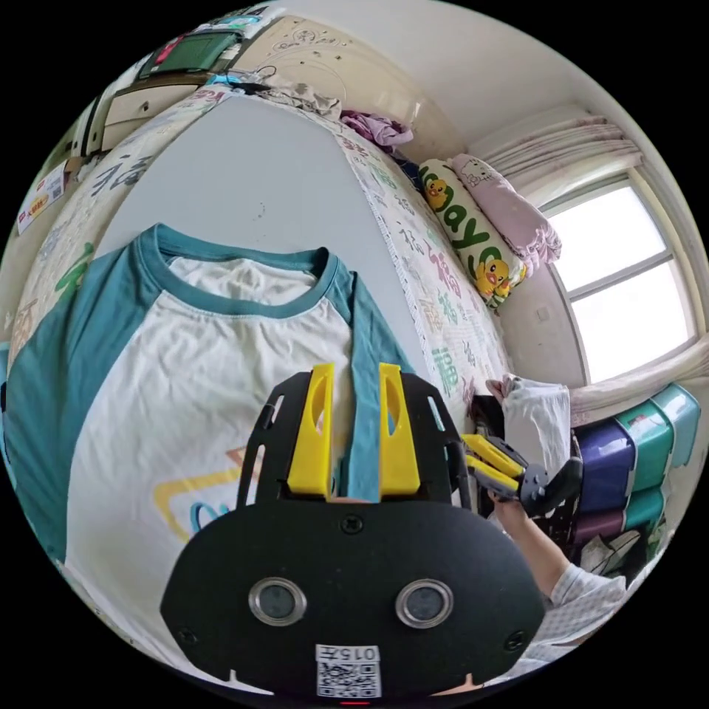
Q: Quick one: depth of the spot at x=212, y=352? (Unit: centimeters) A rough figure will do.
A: That's 14 centimetres.
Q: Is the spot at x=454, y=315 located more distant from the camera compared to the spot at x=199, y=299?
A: yes
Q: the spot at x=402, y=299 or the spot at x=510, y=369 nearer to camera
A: It's the spot at x=402, y=299.
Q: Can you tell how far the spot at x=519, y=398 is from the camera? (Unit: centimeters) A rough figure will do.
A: 37 centimetres from the camera.
